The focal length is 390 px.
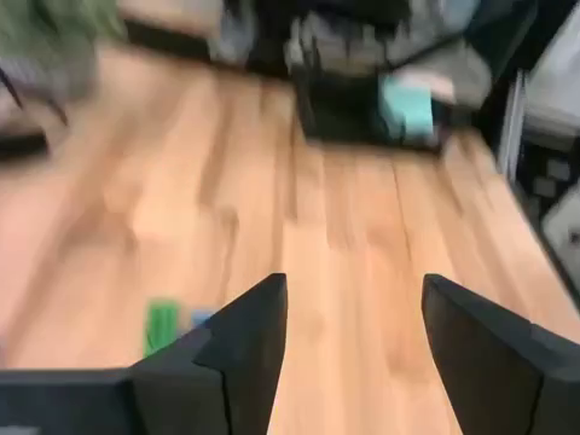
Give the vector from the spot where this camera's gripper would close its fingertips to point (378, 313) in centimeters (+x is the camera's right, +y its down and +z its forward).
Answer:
(5.8, 6.2, 22.1)

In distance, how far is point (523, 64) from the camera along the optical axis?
53.9 centimetres

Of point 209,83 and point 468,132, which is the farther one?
point 468,132

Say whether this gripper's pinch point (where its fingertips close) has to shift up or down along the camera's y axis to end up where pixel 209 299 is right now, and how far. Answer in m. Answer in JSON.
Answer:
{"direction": "down", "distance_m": 0.043}

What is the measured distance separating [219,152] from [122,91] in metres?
0.149

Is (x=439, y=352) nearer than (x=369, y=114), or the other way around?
(x=439, y=352)

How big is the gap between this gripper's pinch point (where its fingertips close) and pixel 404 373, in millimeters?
222

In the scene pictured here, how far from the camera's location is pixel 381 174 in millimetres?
480

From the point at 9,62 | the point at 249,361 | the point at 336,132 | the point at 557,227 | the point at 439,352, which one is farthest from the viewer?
the point at 557,227

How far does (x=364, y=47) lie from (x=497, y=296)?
0.374 m

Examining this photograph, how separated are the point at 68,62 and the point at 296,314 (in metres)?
0.339

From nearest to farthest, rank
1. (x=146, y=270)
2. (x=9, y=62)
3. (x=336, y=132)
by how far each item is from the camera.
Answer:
(x=146, y=270) → (x=9, y=62) → (x=336, y=132)

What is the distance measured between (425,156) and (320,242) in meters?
0.254

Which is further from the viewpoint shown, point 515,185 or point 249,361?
point 515,185

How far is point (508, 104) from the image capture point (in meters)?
0.566

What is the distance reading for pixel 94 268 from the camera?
30.3 centimetres

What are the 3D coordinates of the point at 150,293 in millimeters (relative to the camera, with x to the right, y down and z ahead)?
(-103, 56, 298)

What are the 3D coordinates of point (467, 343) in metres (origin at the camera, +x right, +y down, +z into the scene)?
(0.037, 0.026, 0.078)

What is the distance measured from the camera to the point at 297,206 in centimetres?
40.3

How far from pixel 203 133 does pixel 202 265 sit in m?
0.187

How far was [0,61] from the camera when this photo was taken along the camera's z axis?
0.394 metres

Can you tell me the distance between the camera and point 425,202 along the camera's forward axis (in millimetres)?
460

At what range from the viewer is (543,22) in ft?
1.637

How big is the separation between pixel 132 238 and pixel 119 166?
0.094 meters

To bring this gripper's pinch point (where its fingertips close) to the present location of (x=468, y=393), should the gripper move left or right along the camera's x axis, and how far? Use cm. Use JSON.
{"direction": "right", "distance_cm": 1.8}

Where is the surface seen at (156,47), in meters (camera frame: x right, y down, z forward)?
(-0.182, -0.234, 0.553)

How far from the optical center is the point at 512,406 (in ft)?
0.204
